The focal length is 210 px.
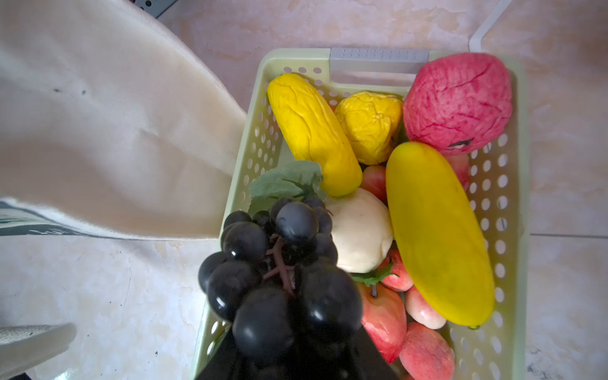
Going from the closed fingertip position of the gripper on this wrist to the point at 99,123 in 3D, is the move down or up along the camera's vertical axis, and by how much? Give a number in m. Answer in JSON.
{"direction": "up", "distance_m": 0.076}

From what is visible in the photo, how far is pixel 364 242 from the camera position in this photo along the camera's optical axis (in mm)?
170

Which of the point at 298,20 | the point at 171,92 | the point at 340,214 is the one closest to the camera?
the point at 171,92

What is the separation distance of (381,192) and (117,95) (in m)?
0.20

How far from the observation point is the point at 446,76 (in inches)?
5.64

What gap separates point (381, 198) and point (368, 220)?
41 millimetres

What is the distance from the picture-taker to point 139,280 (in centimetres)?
27.6

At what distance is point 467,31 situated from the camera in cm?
25.1

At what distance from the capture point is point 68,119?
0.09m

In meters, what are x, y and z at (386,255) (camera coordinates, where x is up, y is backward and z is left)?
(-0.060, -0.182, -0.078)

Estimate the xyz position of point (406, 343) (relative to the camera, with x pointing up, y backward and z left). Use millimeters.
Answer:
(-128, -179, -94)

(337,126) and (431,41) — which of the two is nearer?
(337,126)

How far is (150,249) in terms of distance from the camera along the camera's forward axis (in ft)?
0.92

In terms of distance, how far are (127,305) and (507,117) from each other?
1.389ft

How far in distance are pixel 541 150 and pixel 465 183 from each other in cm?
10.8

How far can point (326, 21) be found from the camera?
0.953 ft

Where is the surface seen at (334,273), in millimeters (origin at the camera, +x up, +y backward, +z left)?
(-25, -61, -11)

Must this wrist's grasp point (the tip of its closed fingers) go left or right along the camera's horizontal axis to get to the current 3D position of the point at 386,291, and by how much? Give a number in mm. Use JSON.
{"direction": "right", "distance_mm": 80}

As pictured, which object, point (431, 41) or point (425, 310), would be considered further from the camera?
point (431, 41)

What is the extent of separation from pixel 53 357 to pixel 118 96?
391 millimetres

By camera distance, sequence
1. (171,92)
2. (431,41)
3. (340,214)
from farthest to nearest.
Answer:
(431,41), (340,214), (171,92)

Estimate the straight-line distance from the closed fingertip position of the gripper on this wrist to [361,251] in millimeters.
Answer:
94

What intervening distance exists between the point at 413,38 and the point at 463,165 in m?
0.17

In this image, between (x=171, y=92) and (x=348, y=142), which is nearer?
(x=171, y=92)

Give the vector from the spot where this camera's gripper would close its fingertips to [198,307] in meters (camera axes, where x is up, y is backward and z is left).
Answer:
(-0.093, -0.160, 0.114)

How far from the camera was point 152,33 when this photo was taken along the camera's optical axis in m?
0.10

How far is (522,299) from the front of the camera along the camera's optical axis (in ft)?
0.43
